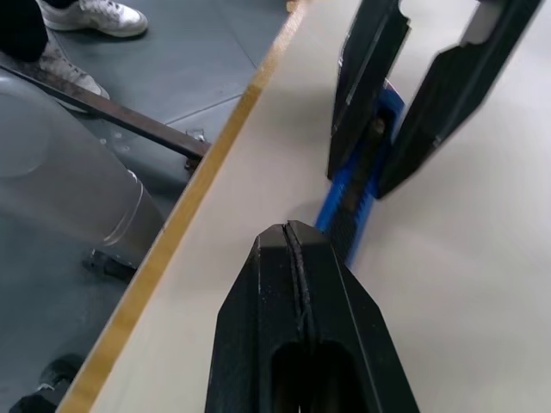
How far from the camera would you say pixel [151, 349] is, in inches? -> It's about 3.7 in away.
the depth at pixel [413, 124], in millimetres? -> It's roughly 98 mm from the lens.
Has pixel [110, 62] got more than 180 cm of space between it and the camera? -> No.
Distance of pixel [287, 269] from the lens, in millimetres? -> Around 69 mm.
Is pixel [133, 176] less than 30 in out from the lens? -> Yes.
